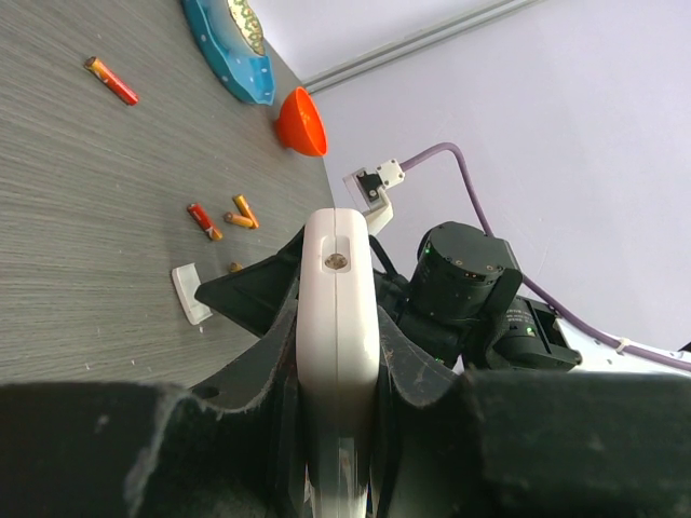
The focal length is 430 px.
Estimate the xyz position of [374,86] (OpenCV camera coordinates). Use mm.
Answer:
(62, -390, 944)

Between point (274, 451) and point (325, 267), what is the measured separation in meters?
0.040

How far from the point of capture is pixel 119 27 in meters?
0.368

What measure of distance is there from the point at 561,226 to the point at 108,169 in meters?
0.767

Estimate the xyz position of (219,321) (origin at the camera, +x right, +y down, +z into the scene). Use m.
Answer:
(-0.116, 0.055, 0.387)

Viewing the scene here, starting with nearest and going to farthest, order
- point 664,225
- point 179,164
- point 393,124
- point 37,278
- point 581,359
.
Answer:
point 37,278, point 581,359, point 179,164, point 664,225, point 393,124

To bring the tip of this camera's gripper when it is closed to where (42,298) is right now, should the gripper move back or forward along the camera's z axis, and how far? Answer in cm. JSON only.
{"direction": "forward", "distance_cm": 8.4}

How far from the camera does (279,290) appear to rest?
321mm

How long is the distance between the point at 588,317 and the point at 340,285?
0.816 metres

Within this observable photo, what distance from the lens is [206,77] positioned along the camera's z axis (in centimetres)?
50.0

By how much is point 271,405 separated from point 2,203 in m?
0.234

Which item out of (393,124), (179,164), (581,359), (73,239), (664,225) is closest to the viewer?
(73,239)

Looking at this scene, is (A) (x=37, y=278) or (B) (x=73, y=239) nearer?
(A) (x=37, y=278)

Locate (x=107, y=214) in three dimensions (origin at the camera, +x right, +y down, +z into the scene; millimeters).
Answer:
(-168, -33, 295)

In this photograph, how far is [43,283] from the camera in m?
0.237

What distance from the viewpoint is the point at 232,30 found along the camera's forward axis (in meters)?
0.509

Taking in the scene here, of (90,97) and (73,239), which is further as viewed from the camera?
(90,97)

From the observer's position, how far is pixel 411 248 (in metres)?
0.865

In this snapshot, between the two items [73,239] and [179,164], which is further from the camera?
[179,164]

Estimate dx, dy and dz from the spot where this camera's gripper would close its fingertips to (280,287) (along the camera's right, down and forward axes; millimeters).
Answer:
(-47, 2, 172)

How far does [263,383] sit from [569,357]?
325mm

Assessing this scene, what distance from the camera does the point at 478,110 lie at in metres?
0.875

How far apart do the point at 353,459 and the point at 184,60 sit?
0.485 meters

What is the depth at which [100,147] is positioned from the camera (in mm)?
307

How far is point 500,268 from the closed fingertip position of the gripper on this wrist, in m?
0.178

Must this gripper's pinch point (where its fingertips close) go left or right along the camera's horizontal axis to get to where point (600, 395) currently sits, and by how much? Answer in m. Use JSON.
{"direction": "right", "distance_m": 0.024}

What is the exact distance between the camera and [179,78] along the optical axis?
1.442 ft
